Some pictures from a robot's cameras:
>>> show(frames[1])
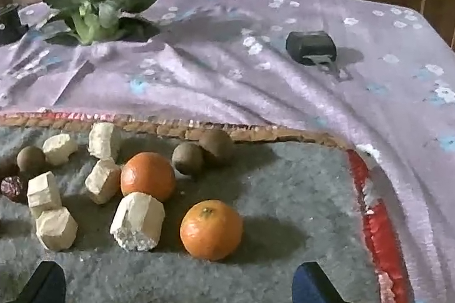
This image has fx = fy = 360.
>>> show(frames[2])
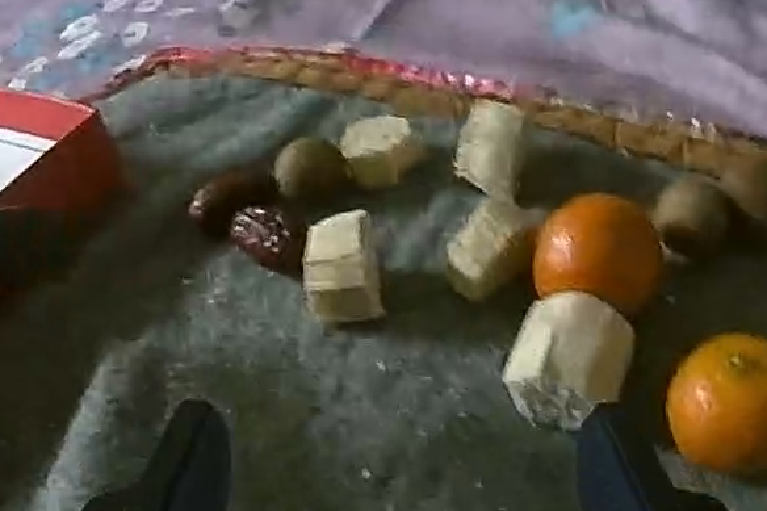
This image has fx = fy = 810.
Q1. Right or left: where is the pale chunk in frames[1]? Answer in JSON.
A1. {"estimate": "left"}

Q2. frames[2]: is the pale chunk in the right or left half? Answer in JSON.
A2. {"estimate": "right"}

